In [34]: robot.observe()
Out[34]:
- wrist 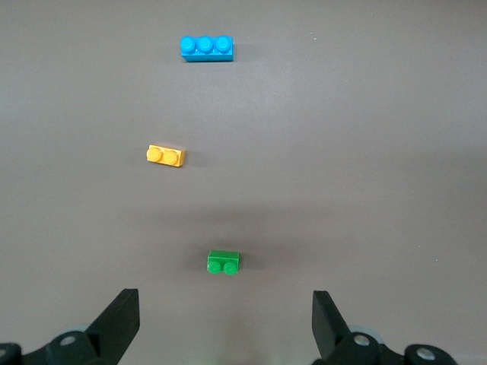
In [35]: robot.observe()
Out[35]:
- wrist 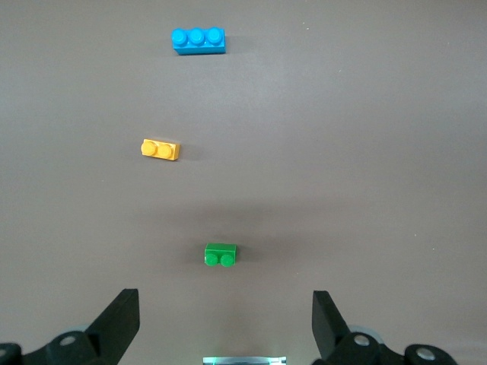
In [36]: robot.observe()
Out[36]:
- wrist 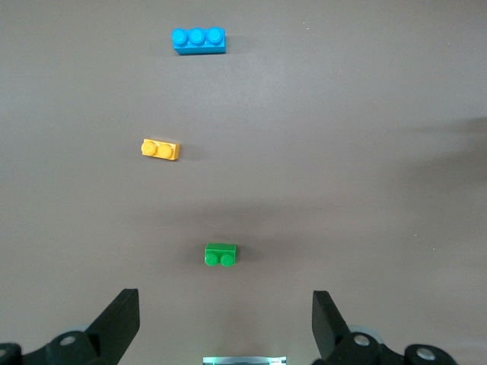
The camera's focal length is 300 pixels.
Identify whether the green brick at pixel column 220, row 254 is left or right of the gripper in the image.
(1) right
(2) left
2
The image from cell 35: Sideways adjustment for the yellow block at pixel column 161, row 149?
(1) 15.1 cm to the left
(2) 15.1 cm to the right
1
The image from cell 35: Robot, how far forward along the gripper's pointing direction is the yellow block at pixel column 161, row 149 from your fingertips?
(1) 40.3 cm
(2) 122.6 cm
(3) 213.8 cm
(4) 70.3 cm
1
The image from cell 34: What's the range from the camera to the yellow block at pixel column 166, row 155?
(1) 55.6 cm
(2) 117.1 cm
1
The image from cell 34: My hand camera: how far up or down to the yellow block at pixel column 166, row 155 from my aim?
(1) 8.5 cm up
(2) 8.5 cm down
1
